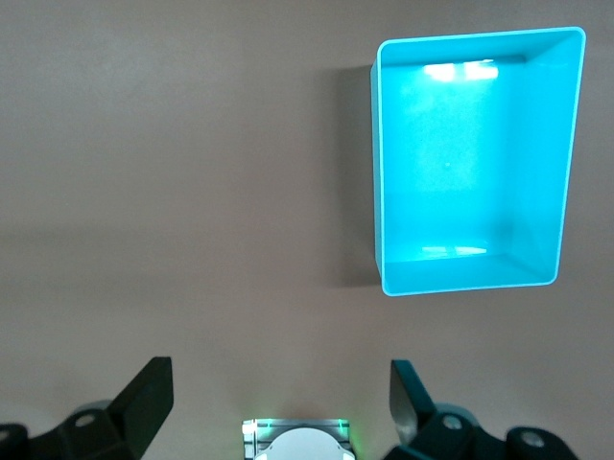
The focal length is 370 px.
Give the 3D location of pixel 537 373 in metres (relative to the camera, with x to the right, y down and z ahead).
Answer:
(0.409, 0.254, 0.659)

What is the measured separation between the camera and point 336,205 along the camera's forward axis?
1.884ft

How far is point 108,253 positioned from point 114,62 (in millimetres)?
286

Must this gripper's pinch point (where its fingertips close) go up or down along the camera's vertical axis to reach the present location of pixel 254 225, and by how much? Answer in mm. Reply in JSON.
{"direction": "up", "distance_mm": 69}

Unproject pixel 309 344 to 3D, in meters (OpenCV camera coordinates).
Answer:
(0.000, 0.194, 0.636)

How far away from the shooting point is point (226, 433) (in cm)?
68.3

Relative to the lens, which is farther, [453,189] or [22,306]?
[22,306]

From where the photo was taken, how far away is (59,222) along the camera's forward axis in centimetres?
57.4

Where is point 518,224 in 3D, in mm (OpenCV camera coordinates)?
(323, -11, 570)

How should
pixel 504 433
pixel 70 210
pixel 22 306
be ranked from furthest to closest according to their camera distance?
1. pixel 504 433
2. pixel 22 306
3. pixel 70 210

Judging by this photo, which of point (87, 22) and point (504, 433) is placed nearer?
point (87, 22)

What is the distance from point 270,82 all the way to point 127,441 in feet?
1.63

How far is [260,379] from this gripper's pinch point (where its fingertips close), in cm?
53.4

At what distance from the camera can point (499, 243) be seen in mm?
595

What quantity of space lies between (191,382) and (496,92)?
0.68 metres

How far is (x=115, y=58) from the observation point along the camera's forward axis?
1.690 ft

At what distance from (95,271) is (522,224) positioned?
67.5cm

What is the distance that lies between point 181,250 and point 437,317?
17.23 inches

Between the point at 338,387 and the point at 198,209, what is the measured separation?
0.39m

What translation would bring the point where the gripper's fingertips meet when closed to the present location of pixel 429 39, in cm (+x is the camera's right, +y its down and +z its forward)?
(14.9, -28.2, 26.2)

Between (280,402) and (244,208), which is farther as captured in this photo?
(280,402)

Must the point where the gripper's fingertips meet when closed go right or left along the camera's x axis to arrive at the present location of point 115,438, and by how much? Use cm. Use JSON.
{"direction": "left", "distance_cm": 4.3}

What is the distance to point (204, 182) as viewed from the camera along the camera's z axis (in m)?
0.56

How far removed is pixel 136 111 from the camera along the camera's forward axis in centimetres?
53.4

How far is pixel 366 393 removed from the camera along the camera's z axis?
2.180 feet

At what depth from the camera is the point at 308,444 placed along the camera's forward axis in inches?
25.51

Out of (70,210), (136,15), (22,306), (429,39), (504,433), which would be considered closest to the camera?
(429,39)
